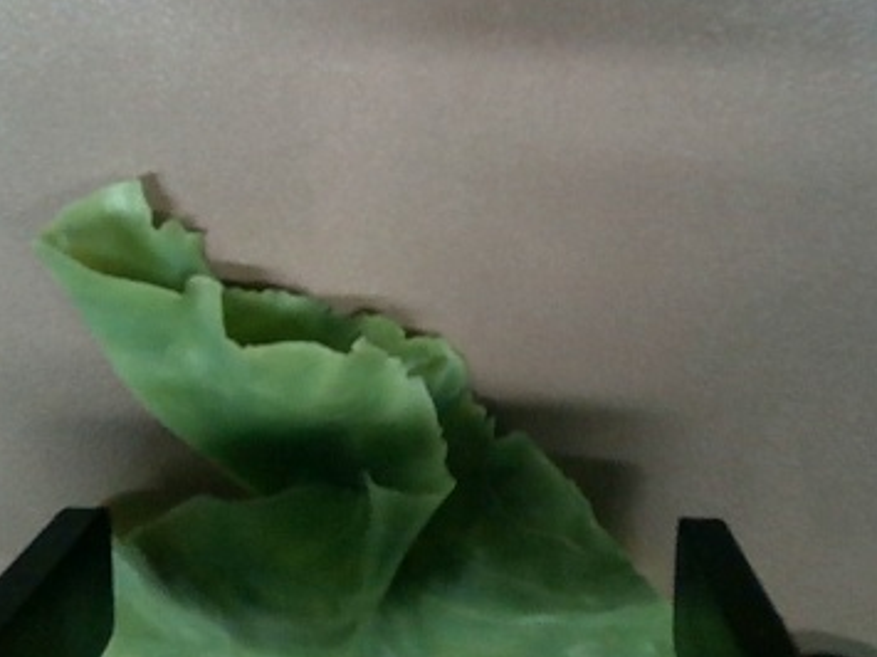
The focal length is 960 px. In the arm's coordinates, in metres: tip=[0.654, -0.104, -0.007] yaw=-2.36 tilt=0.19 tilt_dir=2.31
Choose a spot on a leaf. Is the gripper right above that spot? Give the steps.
Leaf: pixel (287, 403)
Spot straight below the gripper: (394, 562)
Error right in the picture ≈ -0.013 m
Error up in the picture ≈ 0.040 m
Picture right, in the arm's axes = (cos(yaw), sin(yaw)) = (cos(-2.36), sin(-2.36)) = (-0.710, -0.704)
Picture up, in the arm's axes = (-sin(yaw), cos(yaw)) = (0.704, -0.710)
Move = error right × picture right + error up × picture up = -0.013 × (-0.710, -0.704) + 0.040 × (0.704, -0.710) = (0.037, -0.019) m
Target = tip + move = (0.654, -0.104) + (0.037, -0.019) = (0.691, -0.123) m
Distance to move = √(0.037² + (-0.019)²) = 0.042 m
Lined up (within 0.02 m)? 0.042 ≥ 0.02, so no
